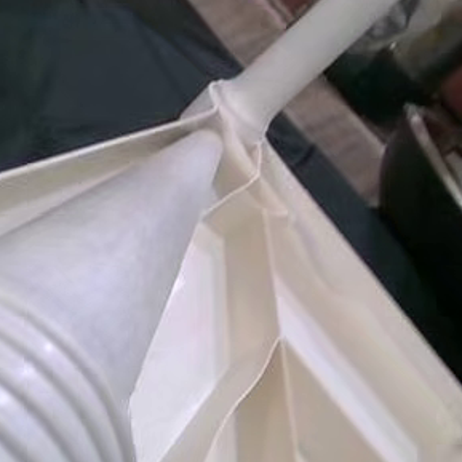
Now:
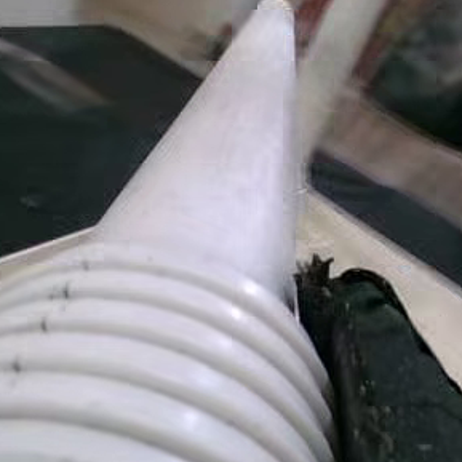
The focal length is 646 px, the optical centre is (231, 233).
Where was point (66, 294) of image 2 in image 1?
moved
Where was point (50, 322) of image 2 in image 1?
moved
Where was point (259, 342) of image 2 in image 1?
moved
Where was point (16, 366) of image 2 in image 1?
moved
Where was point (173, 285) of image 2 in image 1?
moved
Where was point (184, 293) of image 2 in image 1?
moved
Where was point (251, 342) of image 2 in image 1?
moved
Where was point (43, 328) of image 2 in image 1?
moved
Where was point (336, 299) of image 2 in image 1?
on the gripper
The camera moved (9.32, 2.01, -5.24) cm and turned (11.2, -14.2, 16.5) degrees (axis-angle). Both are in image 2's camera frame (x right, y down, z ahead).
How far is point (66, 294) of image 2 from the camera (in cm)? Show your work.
In image 1: it moved, so can't triangulate
Depth by eye ≈ 7.0 cm
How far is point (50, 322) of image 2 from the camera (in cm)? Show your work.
In image 1: it moved, so can't triangulate
Depth by eye ≈ 6.9 cm
